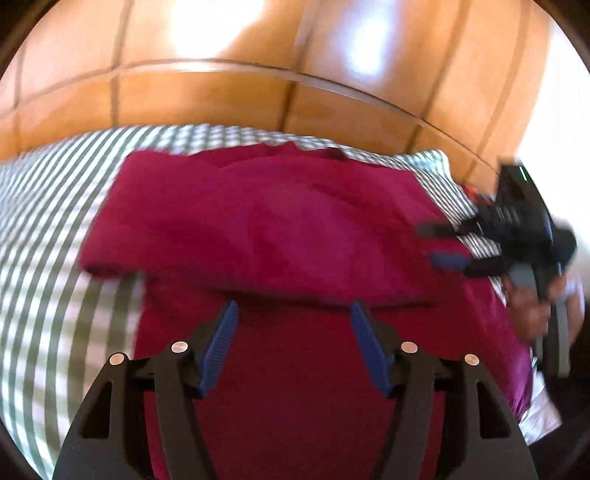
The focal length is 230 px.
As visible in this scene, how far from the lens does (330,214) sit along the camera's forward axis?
21.5 centimetres

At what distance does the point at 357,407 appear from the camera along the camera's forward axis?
113mm

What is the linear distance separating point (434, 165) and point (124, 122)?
887 mm

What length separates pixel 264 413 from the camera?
3.91 inches

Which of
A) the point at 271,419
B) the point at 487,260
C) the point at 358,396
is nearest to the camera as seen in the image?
the point at 271,419

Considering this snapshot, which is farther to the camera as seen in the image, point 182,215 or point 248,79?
point 248,79

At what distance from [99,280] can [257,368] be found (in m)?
0.132

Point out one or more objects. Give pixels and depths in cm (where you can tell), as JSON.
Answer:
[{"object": "dark red garment", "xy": [264, 229], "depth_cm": 18.1}, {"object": "polished wooden panelled wall", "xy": [221, 84], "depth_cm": 37.8}, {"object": "green-and-white checked cloth", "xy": [47, 229]}]

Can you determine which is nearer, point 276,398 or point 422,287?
point 276,398

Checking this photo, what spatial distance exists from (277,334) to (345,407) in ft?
0.211

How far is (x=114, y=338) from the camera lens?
4.02 inches

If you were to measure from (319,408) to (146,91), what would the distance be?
59.3cm

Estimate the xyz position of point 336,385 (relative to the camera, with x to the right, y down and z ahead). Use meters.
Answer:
(0.025, 0.085, 0.122)

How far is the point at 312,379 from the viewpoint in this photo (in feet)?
0.398

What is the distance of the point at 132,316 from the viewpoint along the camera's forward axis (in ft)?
0.385

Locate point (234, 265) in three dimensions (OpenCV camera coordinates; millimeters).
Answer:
(-42, 13, 156)

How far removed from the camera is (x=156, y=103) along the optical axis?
362 mm

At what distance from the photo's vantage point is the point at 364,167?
322 millimetres
